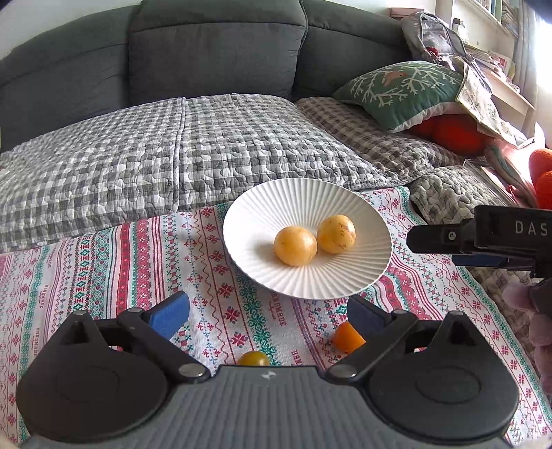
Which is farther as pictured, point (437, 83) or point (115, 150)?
point (437, 83)

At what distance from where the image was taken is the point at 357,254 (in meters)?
0.312

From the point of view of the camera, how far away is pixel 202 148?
413 mm

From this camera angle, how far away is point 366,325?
0.117 meters

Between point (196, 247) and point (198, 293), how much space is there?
7.1 centimetres

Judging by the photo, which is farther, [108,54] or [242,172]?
[108,54]

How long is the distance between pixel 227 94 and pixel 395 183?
1.881ft

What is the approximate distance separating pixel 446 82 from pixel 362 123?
0.263 m

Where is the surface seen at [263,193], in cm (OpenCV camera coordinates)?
(-0.7, -6.2, 36.9)

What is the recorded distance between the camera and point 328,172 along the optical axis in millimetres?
418

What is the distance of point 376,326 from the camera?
0.107 meters

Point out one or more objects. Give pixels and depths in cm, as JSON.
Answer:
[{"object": "white ribbed plate", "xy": [262, 204], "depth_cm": 36.2}, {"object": "patterned cloth", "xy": [138, 263], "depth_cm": 30.5}, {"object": "small orange fruit", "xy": [347, 337], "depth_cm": 23.1}, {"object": "dark sofa", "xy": [214, 52], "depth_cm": 63.7}, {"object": "green cushion", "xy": [400, 90], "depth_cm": 47.1}, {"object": "grey checked quilt", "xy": [173, 149], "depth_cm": 39.4}]

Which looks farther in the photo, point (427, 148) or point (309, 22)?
point (309, 22)

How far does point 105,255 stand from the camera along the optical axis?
1.008 feet

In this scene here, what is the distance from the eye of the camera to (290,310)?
0.267 m

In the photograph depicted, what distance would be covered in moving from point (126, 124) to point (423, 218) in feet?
2.286

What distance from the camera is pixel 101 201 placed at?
1.078 ft

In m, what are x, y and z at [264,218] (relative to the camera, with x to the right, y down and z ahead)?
(-0.005, -0.025, 0.353)
